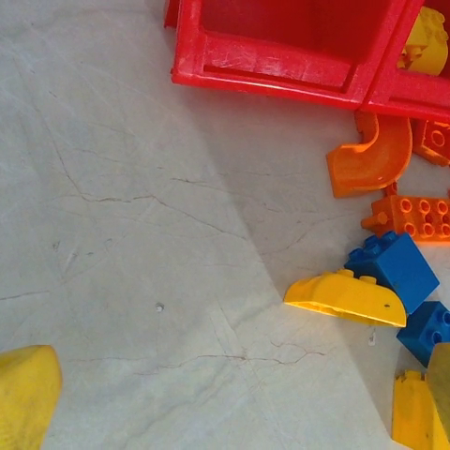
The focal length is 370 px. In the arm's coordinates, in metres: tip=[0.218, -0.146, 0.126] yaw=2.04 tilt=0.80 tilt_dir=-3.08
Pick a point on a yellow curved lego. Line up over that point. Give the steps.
Yellow curved lego: pixel (336, 294)
Spot straight below the gripper: (162, 345)
Offset right in the image ≈ 0.085 m
Offset up in the image ≈ 0.025 m
Image right, in the arm's axes = (cos(yaw), sin(yaw)) = (cos(2.04), sin(2.04)) = (-0.452, 0.892)
Image up, in the arm's axes = (-sin(yaw), cos(yaw)) = (-0.892, -0.452)
Move = offset right × image right + offset up × image up = 0.085 × (-0.452, 0.892) + 0.025 × (-0.892, -0.452) = (-0.061, 0.065) m
New position = tip + move = (0.218, -0.146) + (-0.061, 0.065) = (0.157, -0.081) m
Length of the move = √((-0.061)² + 0.065²) = 0.089 m
Already lined up (within 0.02 m)? 0.089 ≥ 0.02, so no
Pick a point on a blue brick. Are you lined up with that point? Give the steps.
Blue brick: pixel (390, 258)
Spot straight below the gripper: (162, 345)
Offset right in the image ≈ 0.124 m
Offset up in the image ≈ 0.047 m
Image right, in the arm's axes = (cos(yaw), sin(yaw)) = (cos(2.04), sin(2.04)) = (-0.452, 0.892)
Image up, in the arm's axes = (-sin(yaw), cos(yaw)) = (-0.892, -0.452)
Move = offset right × image right + offset up × image up = 0.124 × (-0.452, 0.892) + 0.047 × (-0.892, -0.452) = (-0.098, 0.089) m
New position = tip + move = (0.218, -0.146) + (-0.098, 0.089) = (0.120, -0.057) m
Length of the move = √((-0.098)² + 0.089²) = 0.132 m
Lined up (within 0.02 m)? 0.132 ≥ 0.02, so no
